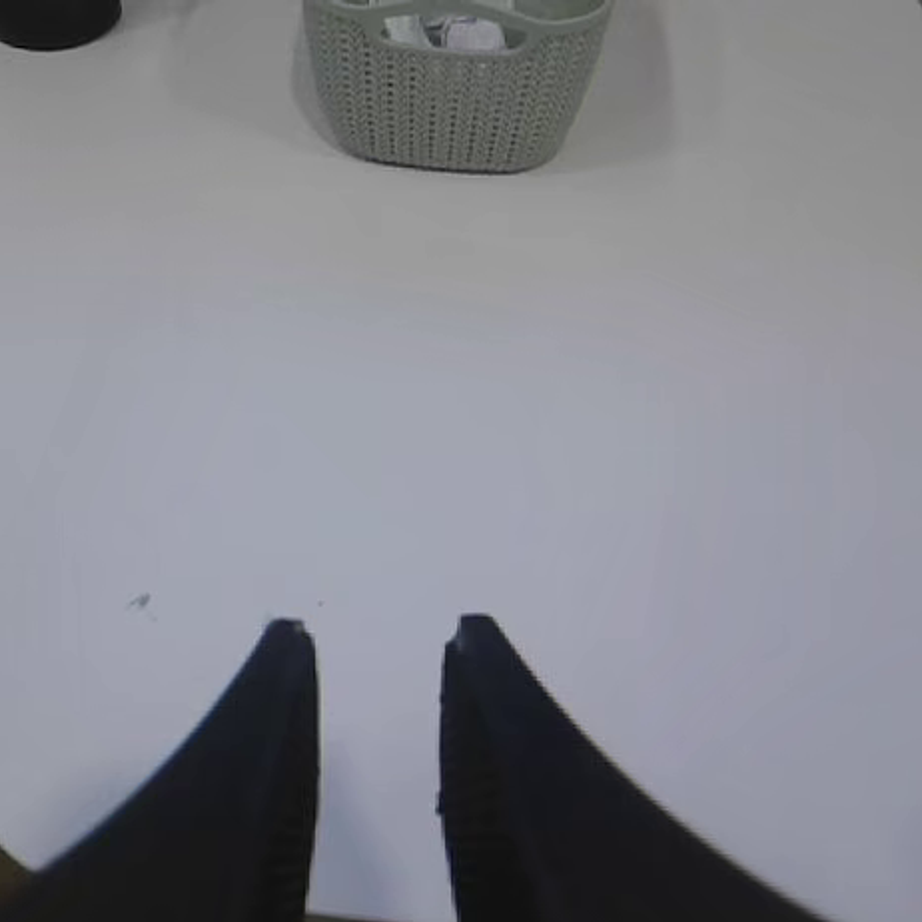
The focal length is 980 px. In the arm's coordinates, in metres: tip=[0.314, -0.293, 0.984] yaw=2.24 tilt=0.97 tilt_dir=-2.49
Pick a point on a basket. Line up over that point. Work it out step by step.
Basket: at (463, 110)
Going straight down, the gripper lands at: (352, 881)
Gap right in the image: about 0.054 m
Gap up in the image: about 0.340 m
Image right, in the arm's axes = (cos(yaw), sin(yaw)) = (cos(2.24), sin(2.24)) = (-0.620, 0.784)
Image up, in the arm's axes = (-sin(yaw), cos(yaw)) = (-0.784, -0.620)
Move = gap right * image right + gap up * image up = 0.054 * (-0.620, 0.784) + 0.340 * (-0.784, -0.620) = (-0.300, -0.168) m
Target = tip + move = (0.314, -0.293) + (-0.300, -0.168) = (0.014, -0.461) m
Length of the move = sqrt((-0.300)^2 + (-0.168)^2) = 0.344 m
Lined up before the move (within 0.02 m)? 0.344 >= 0.02, so no
